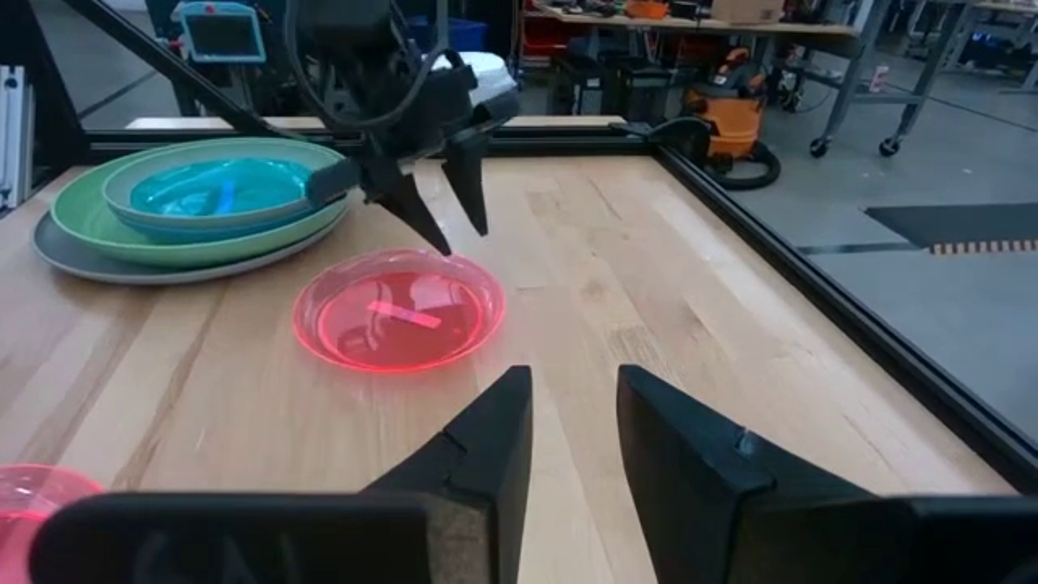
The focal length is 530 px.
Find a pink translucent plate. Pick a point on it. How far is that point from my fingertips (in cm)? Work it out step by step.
Where the fingertips would meet: at (571, 387), depth ≈ 10.9 cm
Pink translucent plate: at (401, 309), depth ≈ 41.3 cm
Forward = object depth − fingertip depth = 41.3 − 10.9 = 30.4 cm
Right of the fingertips ≈ -10.4 cm
Down from the fingertips ≈ -1.0 cm
Straight-line distance = √(forward² + right² + down²) = √(30.4² + (-10.4)² + (-1.0)²) = 32.1 cm
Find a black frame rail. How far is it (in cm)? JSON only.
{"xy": [70, 146], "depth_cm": 59.1}
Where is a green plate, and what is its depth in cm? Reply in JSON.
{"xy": [85, 218], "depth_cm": 44.1}
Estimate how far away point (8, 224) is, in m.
0.49
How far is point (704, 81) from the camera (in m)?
3.11
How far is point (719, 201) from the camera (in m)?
0.60
